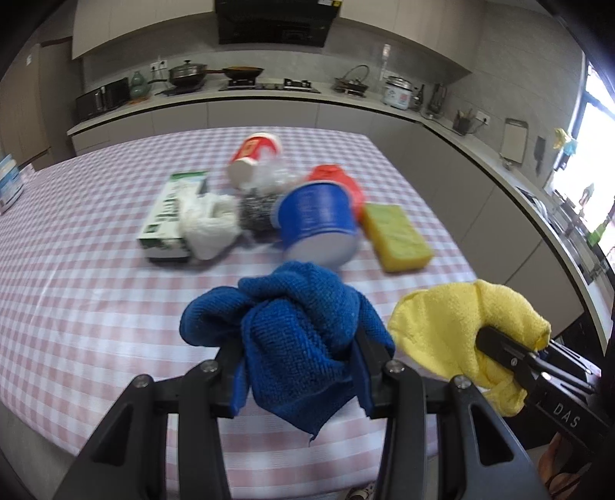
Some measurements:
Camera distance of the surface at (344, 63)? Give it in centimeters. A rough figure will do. 147
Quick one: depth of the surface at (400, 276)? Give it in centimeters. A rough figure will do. 24
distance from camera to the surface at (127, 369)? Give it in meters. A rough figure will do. 0.14
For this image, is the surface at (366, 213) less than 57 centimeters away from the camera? yes
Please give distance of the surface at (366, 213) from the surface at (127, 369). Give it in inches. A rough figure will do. 12
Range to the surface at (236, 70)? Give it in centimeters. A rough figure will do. 123
